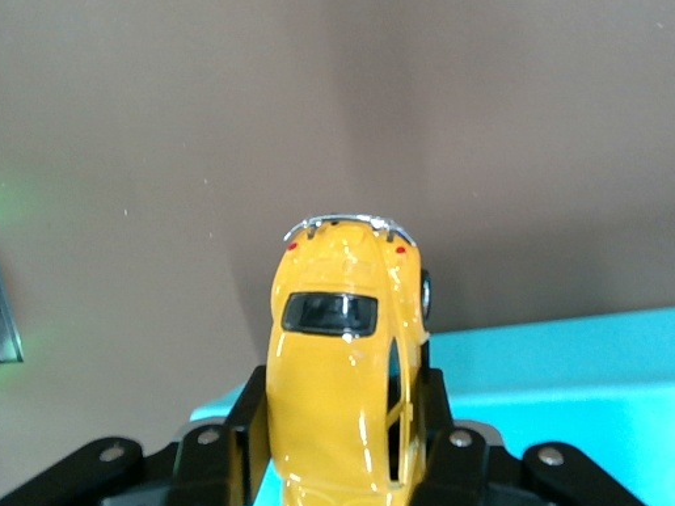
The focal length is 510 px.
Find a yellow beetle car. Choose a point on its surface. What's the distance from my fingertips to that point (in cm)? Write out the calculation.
Where the fingertips would meet: pixel (351, 396), depth ≈ 16.4 cm
Yellow beetle car: pixel (350, 295), depth ≈ 13.4 cm
Forward = object depth − fingertip depth = 13.4 − 16.4 = -3.0 cm
Right of the fingertips ≈ 0.2 cm
Down from the fingertips ≈ -3.8 cm
Total distance = √(forward² + right² + down²) = √((-3.0)² + 0.2² + (-3.8)²) = 4.8 cm
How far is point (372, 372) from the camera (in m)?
0.132
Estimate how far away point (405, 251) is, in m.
0.146
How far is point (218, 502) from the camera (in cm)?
8.9
